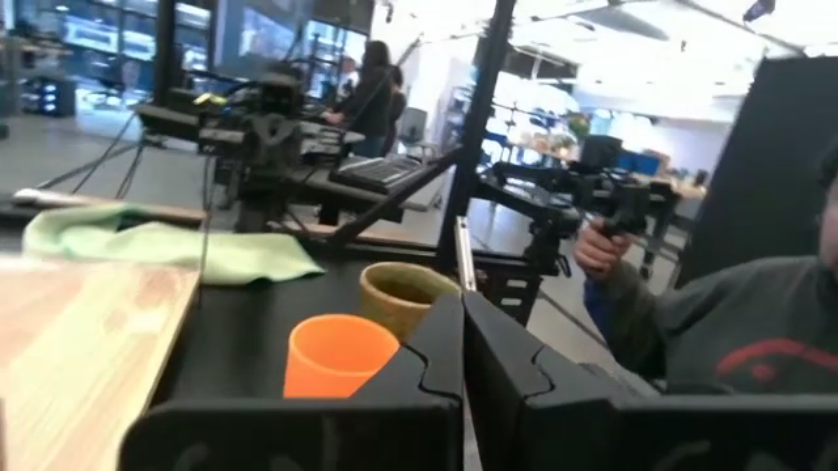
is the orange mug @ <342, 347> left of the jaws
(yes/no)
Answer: yes
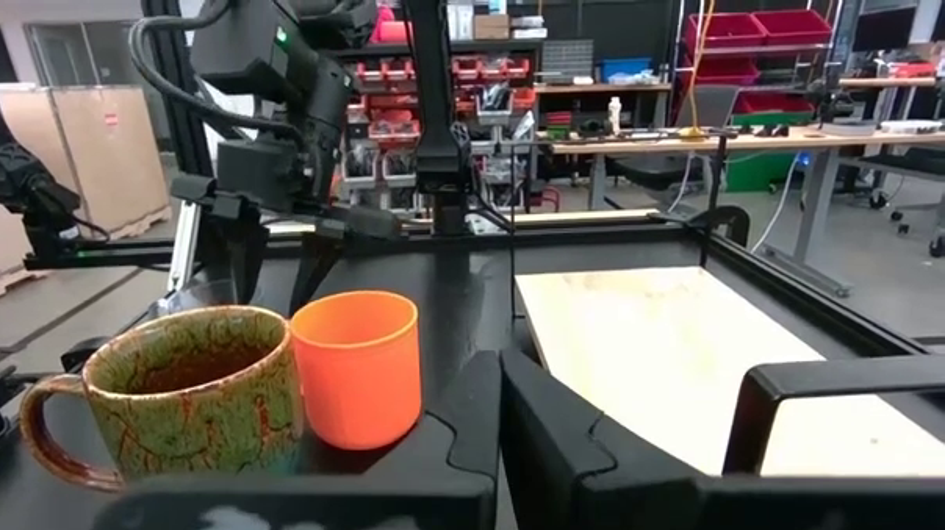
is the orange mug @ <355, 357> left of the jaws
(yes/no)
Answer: yes
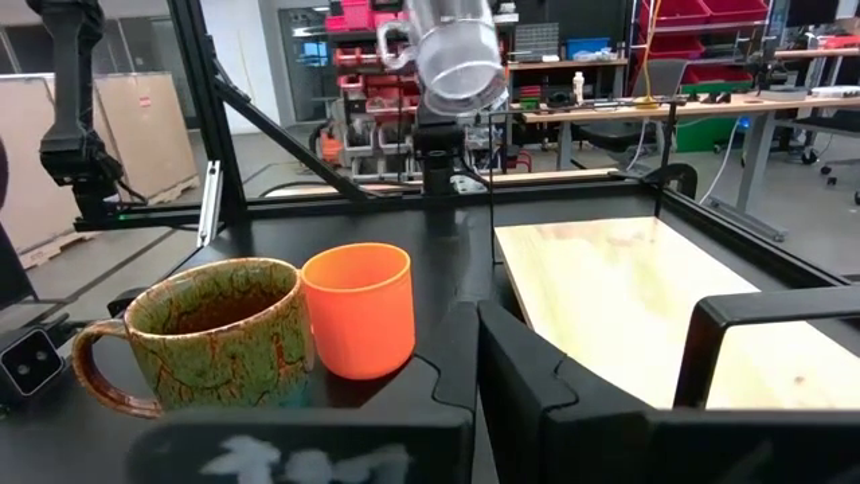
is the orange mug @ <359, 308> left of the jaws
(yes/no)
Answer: yes
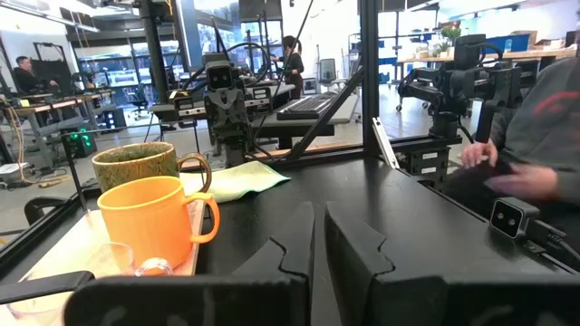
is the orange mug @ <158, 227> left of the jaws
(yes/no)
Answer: yes
